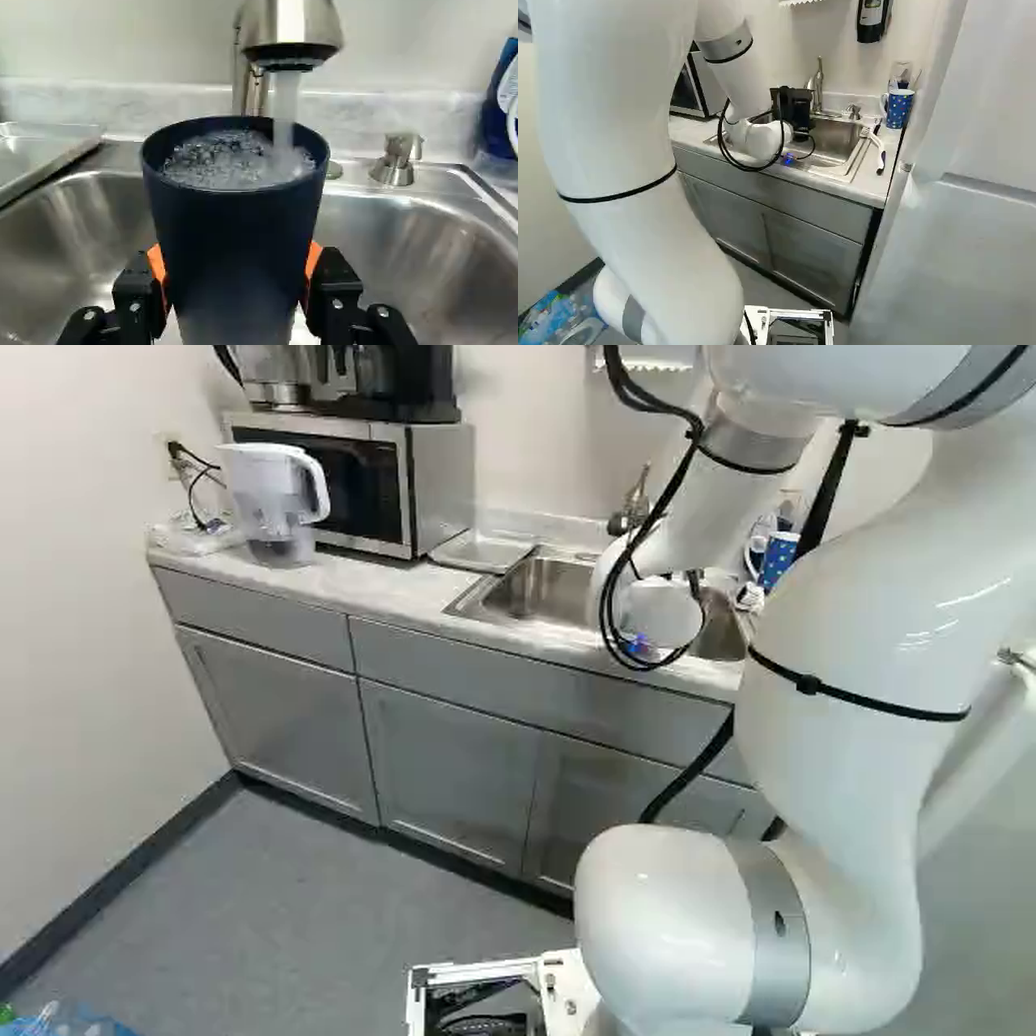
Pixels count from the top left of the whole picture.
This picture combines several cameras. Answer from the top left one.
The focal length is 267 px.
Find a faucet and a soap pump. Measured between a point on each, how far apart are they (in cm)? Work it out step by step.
Faucet: at (290, 15), depth: about 12.1 cm
Soap pump: at (395, 160), depth: about 33.7 cm
Difference across the image: about 18.4 cm
Depth difference = 33.7 - 12.1 = 21.6 cm
Distance = sqrt(difference across the image^2 + depth difference^2) = sqrt(18.4^2 + 21.6^2) = 28.4 cm
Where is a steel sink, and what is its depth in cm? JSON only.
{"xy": [424, 258], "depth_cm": 33.1}
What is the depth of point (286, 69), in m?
0.131
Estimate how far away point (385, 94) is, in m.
0.388
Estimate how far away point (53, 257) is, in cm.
38.7
